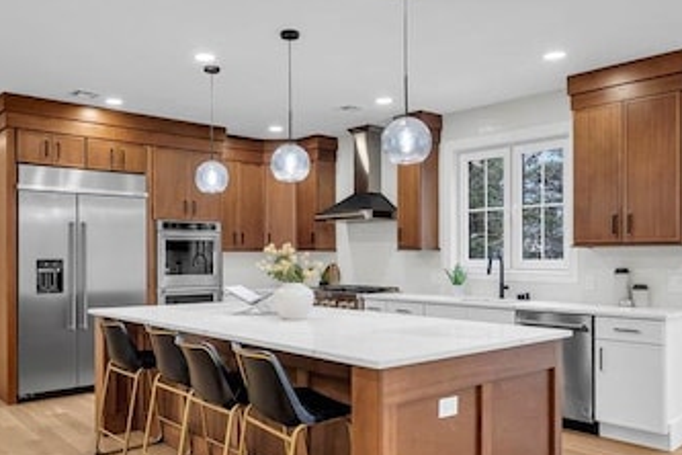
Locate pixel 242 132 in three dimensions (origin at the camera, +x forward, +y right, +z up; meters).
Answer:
(7.09, -1.10, 1.05)

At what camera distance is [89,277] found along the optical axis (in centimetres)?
570

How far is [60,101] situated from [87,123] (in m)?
0.31

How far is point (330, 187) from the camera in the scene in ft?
24.4

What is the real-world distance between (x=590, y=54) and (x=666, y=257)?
157 centimetres

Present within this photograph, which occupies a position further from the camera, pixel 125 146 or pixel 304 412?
pixel 125 146

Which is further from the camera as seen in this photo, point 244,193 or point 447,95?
point 244,193

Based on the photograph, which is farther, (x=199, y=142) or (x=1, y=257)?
(x=199, y=142)

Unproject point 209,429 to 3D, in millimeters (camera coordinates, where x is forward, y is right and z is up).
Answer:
(3813, -801, -1224)

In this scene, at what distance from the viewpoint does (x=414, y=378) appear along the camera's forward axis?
8.40 ft

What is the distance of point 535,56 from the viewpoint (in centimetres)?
456

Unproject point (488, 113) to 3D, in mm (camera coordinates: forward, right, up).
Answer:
(5956, 1329, 1032)

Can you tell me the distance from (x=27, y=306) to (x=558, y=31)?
15.2ft

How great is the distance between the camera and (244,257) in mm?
7457

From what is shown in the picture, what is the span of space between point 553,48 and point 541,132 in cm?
126

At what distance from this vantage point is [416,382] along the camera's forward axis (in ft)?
8.43

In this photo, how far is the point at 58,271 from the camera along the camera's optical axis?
18.2 ft

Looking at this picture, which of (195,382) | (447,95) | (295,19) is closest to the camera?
(195,382)

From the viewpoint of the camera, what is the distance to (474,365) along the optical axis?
282 centimetres

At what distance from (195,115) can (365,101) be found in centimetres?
169

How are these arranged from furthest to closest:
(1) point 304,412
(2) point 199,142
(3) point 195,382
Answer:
(2) point 199,142, (3) point 195,382, (1) point 304,412

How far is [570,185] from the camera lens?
5.42 meters

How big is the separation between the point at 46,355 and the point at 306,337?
3545 millimetres
